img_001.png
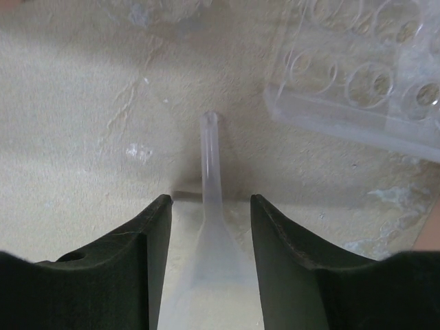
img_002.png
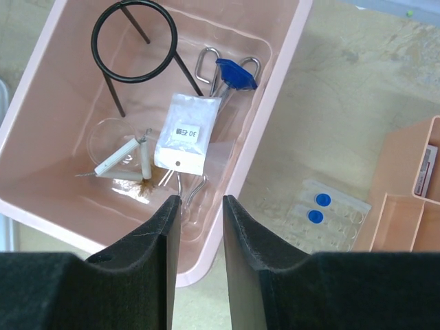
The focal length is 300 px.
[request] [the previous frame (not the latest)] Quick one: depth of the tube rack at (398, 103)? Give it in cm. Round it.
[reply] Maybe 13 cm.
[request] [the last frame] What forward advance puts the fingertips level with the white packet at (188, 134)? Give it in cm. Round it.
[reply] 16 cm along the approach axis.
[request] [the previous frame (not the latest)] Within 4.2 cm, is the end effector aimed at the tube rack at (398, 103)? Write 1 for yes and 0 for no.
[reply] 0
